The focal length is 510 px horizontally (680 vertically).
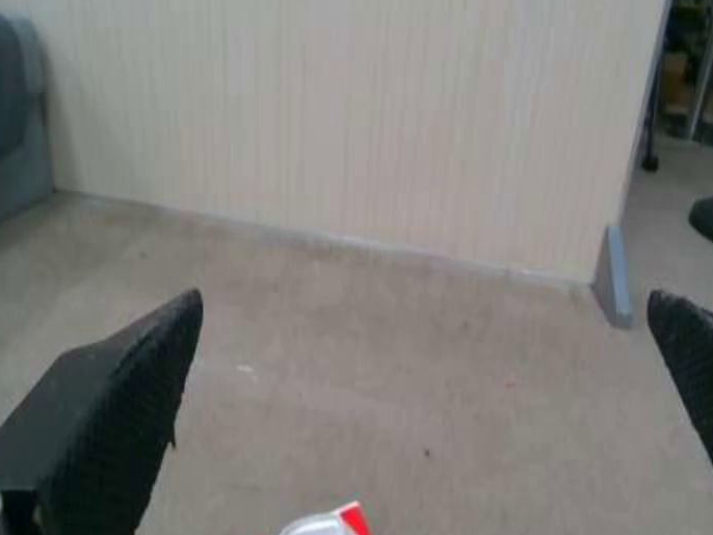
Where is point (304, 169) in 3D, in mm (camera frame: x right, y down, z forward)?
(-114, -158, 1117)

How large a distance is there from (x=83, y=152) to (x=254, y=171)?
1.332 ft

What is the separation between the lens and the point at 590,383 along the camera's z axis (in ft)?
2.600

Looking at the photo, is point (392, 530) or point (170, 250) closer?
point (392, 530)

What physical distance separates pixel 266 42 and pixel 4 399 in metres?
0.659

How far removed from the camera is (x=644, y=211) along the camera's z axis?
5.127 feet

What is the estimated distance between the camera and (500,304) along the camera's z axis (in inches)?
38.40

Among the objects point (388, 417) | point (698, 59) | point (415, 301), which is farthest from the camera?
point (698, 59)

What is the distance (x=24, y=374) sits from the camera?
716mm

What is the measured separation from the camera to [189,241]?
1.071 m

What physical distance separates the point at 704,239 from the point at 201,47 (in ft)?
4.516

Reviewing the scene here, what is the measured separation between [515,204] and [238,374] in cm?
63.1

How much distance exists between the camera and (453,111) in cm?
101.8

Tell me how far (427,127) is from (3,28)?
83.4cm

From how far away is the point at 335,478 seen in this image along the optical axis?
599 millimetres

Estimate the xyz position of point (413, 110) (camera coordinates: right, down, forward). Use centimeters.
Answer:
(11.4, -23.6, 103.2)

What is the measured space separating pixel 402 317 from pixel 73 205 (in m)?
0.787

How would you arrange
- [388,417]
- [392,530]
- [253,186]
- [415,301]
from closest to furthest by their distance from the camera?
1. [392,530]
2. [388,417]
3. [415,301]
4. [253,186]

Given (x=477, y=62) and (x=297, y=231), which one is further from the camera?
(x=297, y=231)

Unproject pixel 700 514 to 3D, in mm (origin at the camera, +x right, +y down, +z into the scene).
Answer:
(421, 228, 588)

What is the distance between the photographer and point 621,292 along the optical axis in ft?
3.115

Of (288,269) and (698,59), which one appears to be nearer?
(288,269)

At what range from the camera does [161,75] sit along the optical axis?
1.106 m
